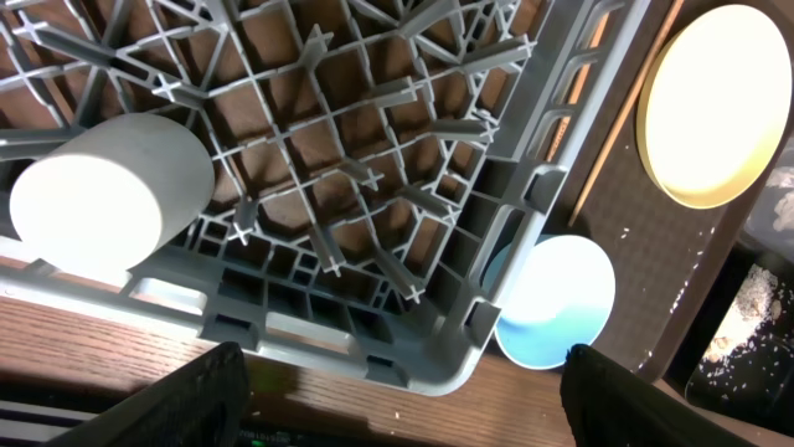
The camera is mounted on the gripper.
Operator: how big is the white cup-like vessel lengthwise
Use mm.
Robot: ~102 mm
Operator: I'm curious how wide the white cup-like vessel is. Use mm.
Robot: ~62 mm
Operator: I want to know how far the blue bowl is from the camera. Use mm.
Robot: ~380 mm
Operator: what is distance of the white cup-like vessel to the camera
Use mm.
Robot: ~174 mm
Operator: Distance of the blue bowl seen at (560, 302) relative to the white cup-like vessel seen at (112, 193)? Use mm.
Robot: ~356 mm
